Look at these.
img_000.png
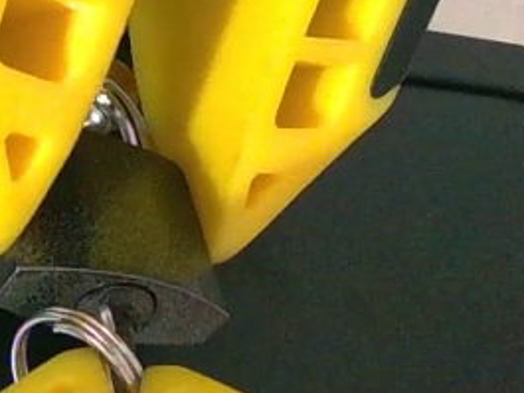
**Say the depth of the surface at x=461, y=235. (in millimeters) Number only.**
163

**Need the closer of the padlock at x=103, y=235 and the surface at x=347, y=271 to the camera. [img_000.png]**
padlock at x=103, y=235

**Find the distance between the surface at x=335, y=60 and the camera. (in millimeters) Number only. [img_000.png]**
110

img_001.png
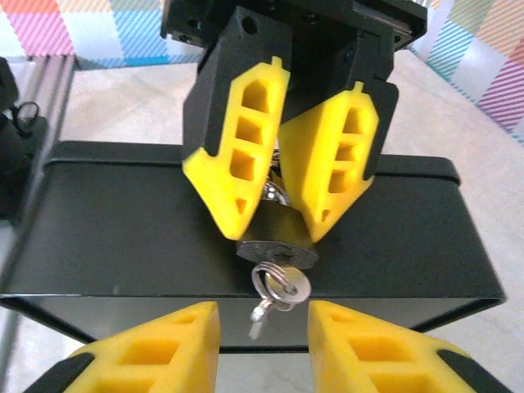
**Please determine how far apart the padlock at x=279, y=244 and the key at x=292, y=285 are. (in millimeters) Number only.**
16

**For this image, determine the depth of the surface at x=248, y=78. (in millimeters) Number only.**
104

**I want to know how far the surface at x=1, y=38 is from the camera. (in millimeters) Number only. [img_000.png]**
89

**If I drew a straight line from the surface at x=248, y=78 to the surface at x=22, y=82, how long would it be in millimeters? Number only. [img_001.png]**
617

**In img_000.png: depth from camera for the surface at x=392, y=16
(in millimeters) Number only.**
112

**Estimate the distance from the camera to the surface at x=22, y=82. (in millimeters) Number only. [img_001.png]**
546

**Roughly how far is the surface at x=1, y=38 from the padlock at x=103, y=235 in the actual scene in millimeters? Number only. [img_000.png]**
28

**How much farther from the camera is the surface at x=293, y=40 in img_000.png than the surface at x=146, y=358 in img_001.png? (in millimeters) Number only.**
31

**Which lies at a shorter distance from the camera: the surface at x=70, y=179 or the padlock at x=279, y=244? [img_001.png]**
padlock at x=279, y=244

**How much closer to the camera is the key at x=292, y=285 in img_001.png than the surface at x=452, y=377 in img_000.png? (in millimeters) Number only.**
24

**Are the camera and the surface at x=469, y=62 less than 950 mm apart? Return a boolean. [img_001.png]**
true

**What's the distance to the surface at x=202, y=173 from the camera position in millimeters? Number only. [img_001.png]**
114

